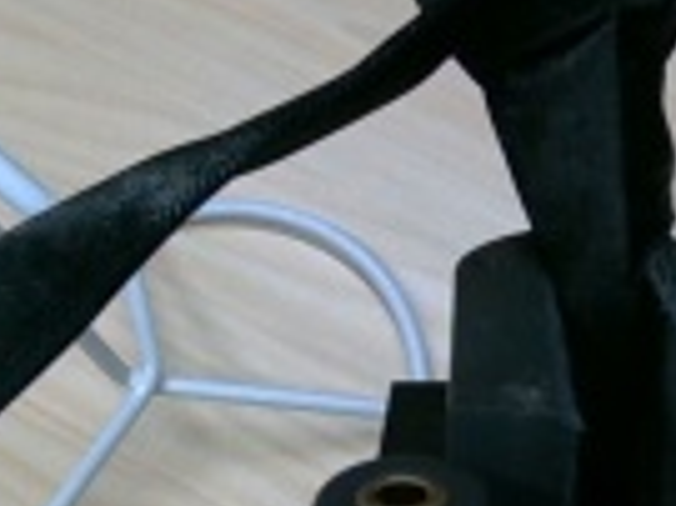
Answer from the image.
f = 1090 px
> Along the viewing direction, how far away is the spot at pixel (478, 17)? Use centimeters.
8.9 centimetres
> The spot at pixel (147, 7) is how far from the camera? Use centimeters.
39.5 centimetres
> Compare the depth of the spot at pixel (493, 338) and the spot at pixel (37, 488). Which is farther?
the spot at pixel (37, 488)
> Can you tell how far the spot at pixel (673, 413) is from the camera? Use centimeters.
8.1 centimetres
